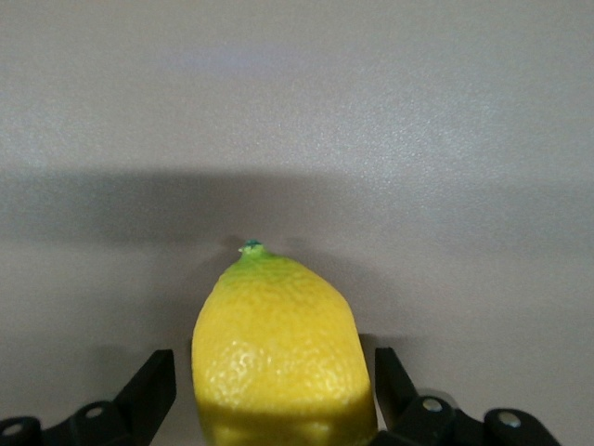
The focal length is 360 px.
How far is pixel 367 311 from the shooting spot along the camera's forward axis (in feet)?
0.505

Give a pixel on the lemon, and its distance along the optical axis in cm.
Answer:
(273,344), 10.2 cm

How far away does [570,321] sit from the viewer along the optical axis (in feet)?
0.511

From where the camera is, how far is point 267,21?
13.9 cm

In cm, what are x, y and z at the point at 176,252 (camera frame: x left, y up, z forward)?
(5.1, -1.2, 15.0)

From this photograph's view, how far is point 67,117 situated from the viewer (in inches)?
5.61

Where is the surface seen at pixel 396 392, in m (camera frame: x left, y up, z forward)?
(-0.032, -0.055, 0.117)

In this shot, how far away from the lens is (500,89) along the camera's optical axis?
0.143 meters

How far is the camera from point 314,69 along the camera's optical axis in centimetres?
14.1

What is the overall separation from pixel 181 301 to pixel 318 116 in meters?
0.096

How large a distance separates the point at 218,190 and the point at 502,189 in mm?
117

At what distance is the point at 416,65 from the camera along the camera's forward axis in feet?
0.464

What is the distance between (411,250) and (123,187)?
0.122m

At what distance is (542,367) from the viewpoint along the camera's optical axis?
0.519 ft

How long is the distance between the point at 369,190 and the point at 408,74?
0.157ft
